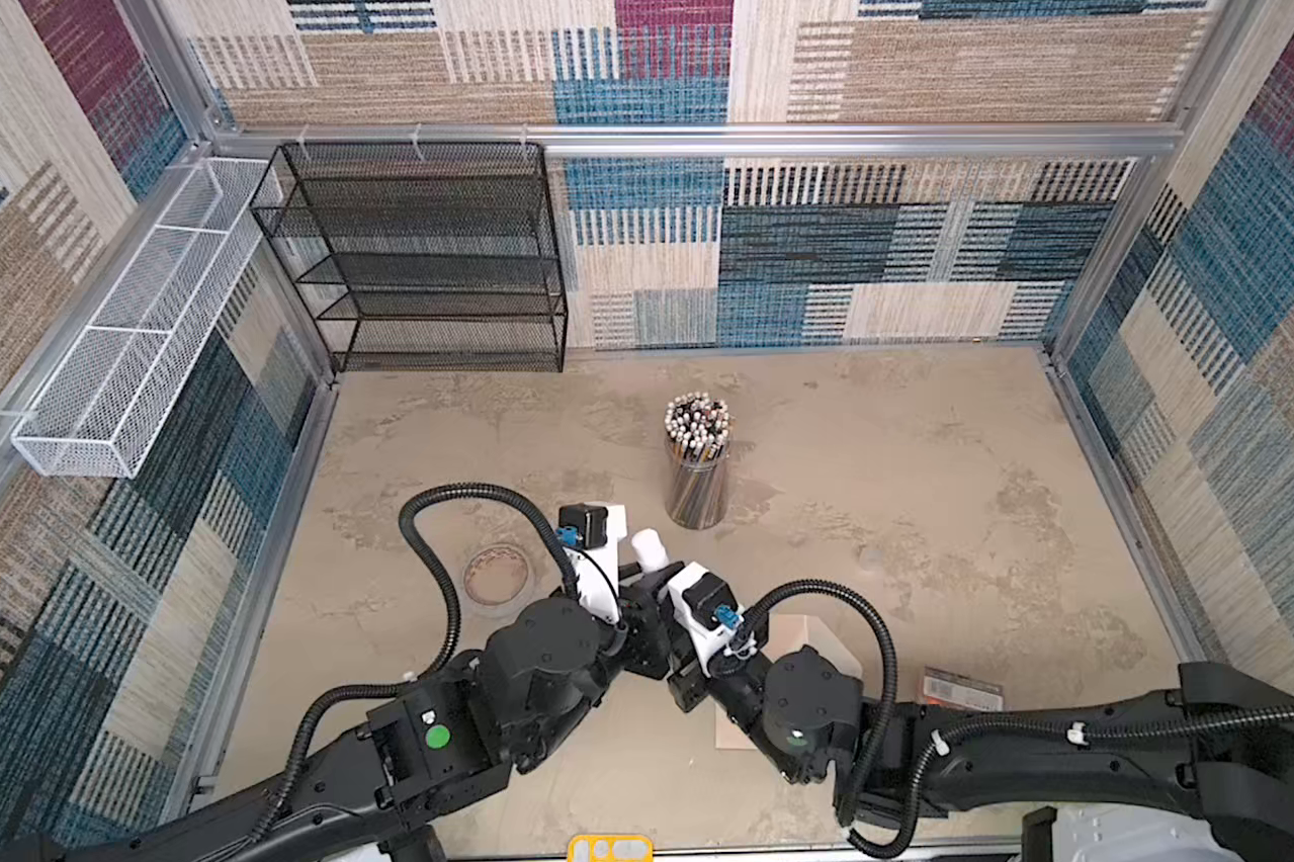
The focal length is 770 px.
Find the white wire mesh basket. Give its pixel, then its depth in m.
(96, 414), 0.713 m
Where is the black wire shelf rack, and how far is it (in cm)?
(405, 257), 111.5 cm
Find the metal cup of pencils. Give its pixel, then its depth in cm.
(696, 424), 89.2 cm
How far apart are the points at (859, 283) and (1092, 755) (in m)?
0.82
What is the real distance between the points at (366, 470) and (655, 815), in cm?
61.6
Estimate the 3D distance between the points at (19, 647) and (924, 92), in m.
1.10
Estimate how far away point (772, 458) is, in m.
1.11
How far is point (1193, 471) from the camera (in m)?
0.97
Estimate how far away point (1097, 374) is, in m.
1.17
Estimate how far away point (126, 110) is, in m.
0.82
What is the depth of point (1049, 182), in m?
1.04
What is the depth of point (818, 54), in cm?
89.7
